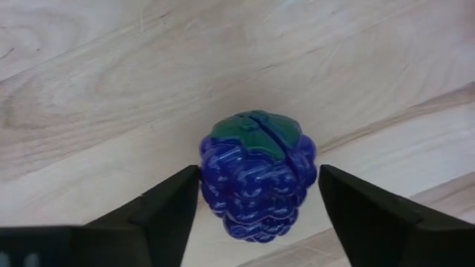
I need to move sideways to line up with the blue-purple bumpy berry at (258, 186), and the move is 0.4 centimetres left.
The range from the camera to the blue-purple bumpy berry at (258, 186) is 8.0 centimetres.
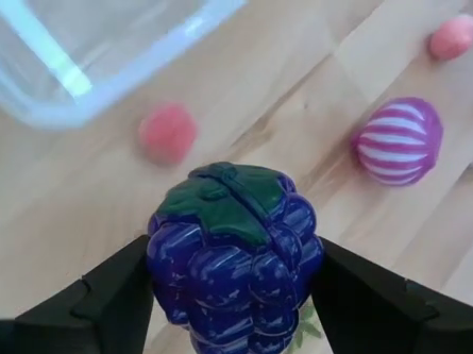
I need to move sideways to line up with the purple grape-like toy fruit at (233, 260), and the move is 0.4 centimetres left.
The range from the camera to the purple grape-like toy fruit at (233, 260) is 7.4 centimetres.
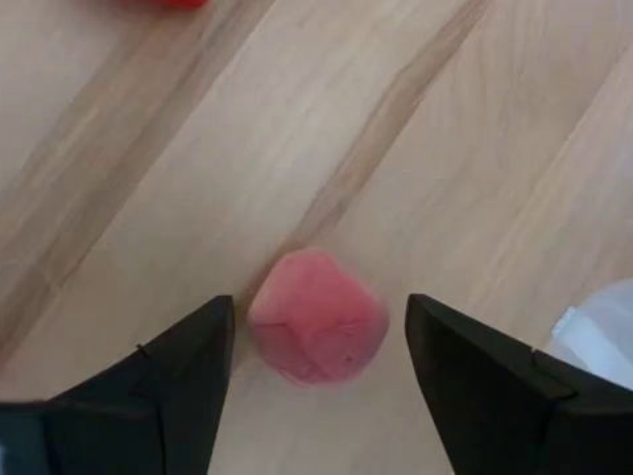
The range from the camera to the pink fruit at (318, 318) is 10.9 centimetres.
